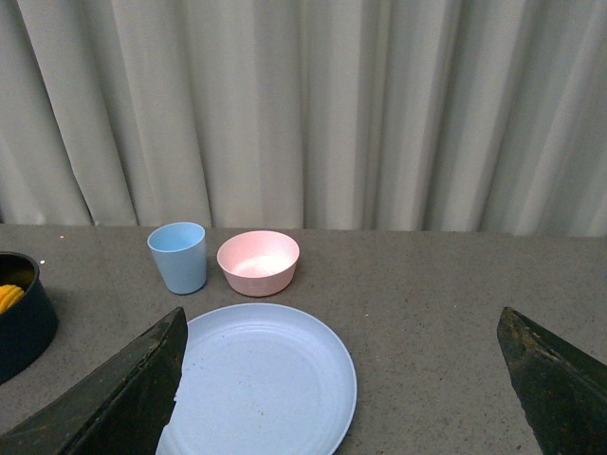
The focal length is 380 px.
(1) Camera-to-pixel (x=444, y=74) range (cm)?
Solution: 57.6 cm.
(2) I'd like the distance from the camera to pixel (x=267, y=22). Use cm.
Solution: 52.5 cm.
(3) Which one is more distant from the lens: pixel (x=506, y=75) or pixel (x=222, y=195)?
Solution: Pixel (x=222, y=195).
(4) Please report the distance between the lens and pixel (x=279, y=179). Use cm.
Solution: 65.4 cm.
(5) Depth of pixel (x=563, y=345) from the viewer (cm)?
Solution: 8.1 cm.
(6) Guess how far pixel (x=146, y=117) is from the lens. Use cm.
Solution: 59.0 cm.
